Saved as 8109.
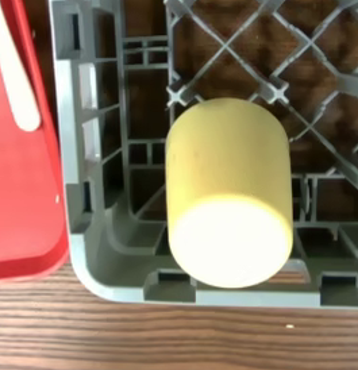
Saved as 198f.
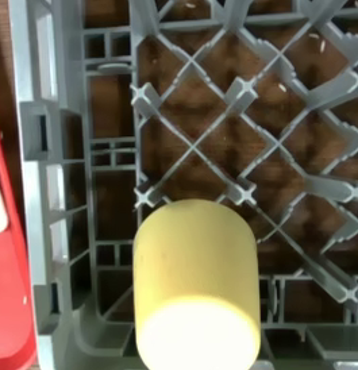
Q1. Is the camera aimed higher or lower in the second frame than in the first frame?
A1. higher

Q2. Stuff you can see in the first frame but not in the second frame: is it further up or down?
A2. down

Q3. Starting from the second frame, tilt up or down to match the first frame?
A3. down

